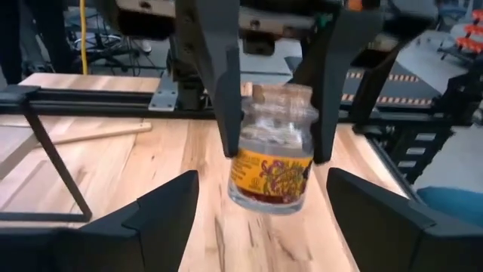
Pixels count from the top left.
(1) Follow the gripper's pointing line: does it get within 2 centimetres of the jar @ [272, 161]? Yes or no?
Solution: yes
